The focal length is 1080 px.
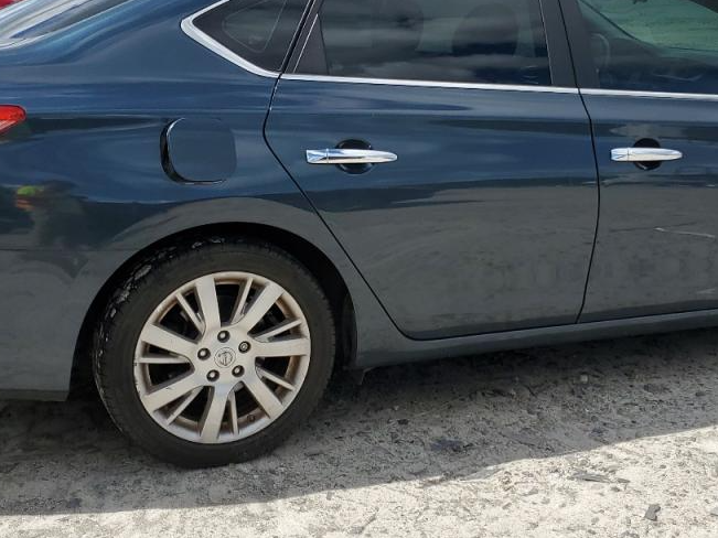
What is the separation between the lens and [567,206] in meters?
3.38

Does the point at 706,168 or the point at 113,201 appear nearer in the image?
the point at 113,201

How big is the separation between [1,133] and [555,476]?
182 cm

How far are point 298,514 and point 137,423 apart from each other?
520 millimetres

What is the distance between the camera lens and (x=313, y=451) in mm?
3389

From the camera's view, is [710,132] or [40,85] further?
[710,132]

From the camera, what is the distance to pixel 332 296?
328 cm

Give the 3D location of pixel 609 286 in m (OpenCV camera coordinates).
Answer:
(0.83, 0.06, 3.53)

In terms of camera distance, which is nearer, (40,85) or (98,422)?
(40,85)

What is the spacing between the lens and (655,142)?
3491 mm

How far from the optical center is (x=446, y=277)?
330cm

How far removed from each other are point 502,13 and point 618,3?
471 millimetres

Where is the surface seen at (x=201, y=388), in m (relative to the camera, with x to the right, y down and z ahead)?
(-0.45, 0.34, 3.15)

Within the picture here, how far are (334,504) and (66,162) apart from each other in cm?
118

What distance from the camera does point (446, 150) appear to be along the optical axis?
10.6ft

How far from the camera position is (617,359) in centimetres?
413

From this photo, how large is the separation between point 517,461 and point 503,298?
1.64ft

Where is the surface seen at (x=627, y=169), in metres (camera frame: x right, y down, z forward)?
(0.87, -0.32, 3.45)

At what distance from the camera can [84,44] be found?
3.02m

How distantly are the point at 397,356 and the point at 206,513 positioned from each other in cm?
75

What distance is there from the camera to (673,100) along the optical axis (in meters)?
3.57
